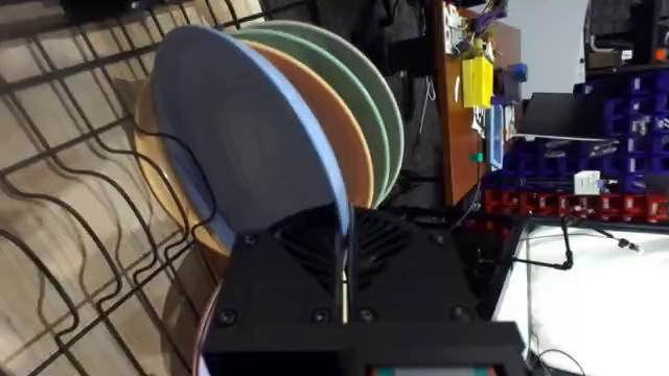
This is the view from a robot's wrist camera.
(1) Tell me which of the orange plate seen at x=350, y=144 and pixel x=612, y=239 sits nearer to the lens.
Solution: Should be the orange plate seen at x=350, y=144.
